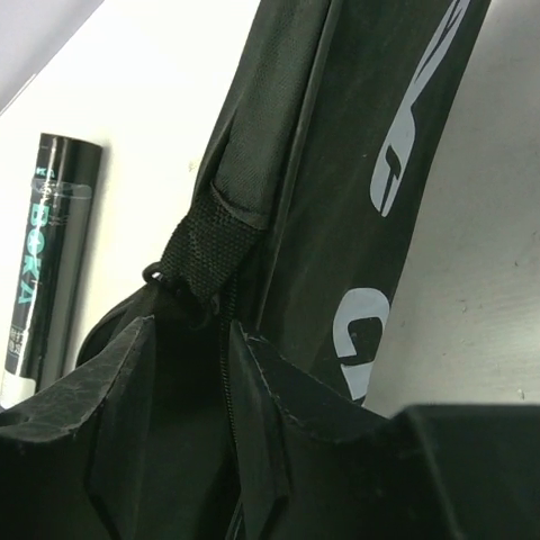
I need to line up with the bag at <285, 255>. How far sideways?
I need to move sideways to line up with the bag at <285, 255>, and the move is 2.9 centimeters to the right.
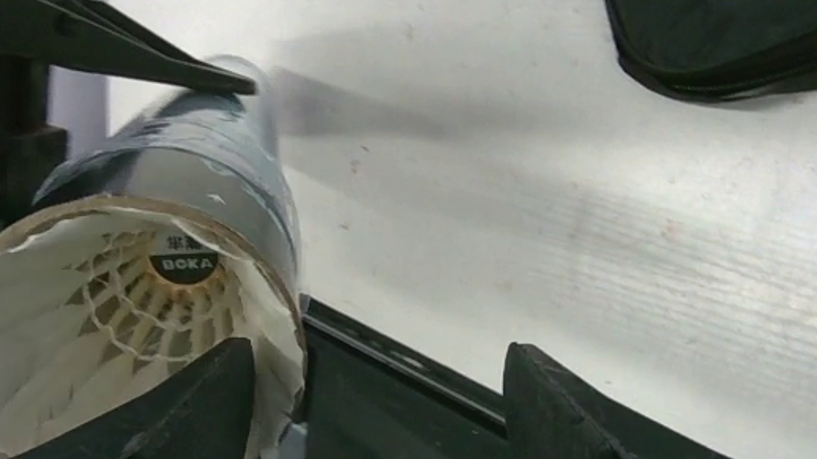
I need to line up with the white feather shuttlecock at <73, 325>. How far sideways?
I need to move sideways to line up with the white feather shuttlecock at <73, 325>, and the move is 6.9 centimeters to the left.
